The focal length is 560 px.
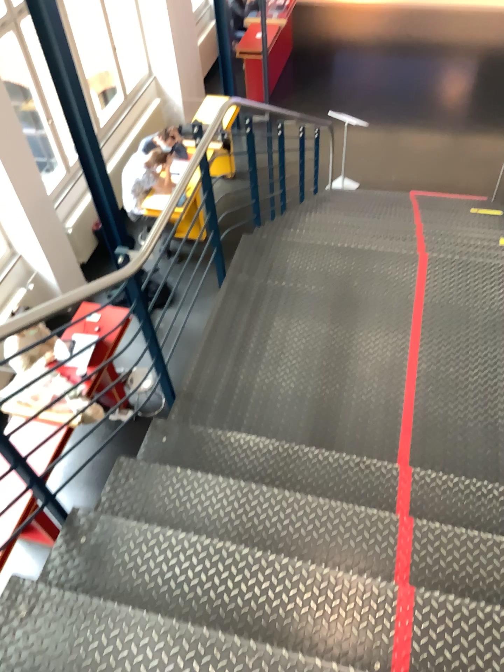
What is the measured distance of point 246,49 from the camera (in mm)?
3928

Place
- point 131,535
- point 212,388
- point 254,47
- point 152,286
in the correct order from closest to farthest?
point 131,535
point 152,286
point 212,388
point 254,47

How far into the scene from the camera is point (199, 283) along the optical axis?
3145mm

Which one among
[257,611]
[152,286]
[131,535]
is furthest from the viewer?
[152,286]

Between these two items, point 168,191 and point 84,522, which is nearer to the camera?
point 84,522

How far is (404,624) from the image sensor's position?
160 centimetres

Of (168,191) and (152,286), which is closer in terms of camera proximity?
(168,191)

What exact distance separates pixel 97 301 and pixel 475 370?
6.06 feet

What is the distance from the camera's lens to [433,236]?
4.02 m

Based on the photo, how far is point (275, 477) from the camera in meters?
2.31

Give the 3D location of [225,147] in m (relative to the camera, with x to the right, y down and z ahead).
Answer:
(-0.15, -1.12, 3.46)

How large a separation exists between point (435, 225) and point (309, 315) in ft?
5.64

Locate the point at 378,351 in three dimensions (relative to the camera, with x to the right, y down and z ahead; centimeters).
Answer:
(67, 12, 295)

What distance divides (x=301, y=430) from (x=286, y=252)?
1.29 metres

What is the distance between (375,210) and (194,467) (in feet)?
9.22

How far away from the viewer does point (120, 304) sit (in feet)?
7.50

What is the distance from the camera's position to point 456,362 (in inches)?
112

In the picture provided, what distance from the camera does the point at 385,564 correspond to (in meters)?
1.89

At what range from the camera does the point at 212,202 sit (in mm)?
3201

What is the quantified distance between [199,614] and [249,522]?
42cm

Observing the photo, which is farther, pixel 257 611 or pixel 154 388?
pixel 154 388

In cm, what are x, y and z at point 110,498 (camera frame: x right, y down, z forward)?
(-53, 63, 210)

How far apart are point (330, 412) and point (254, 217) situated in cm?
175
